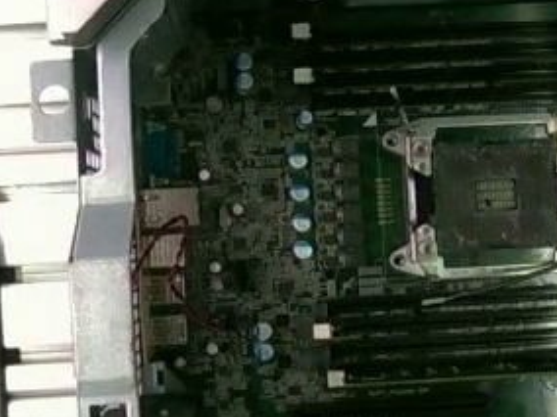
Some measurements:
Need depth of the socket at pixel x=495, y=196 from the camera. (in cm) Round it. Tell me briefly.
Estimated at 36 cm.
Distance, the point at x=410, y=214 to the point at x=197, y=42 in cm? Round it. Tell me briefly.
roughly 13 cm
camera to the point at x=197, y=42 distance pls
(in cm) Round it. Tell me briefly.
Estimated at 36 cm.
depth of the point at x=556, y=159
(in cm) Round it. Tell me briefly.
Looks like 36 cm.
The socket at pixel x=495, y=196 and the point at x=395, y=22: distance in cm? Round it. Tell me briefly.
Straight line: 9 cm.
what depth is the point at x=167, y=257 at
(in cm) Round it. Tell me briefly.
Around 33 cm.
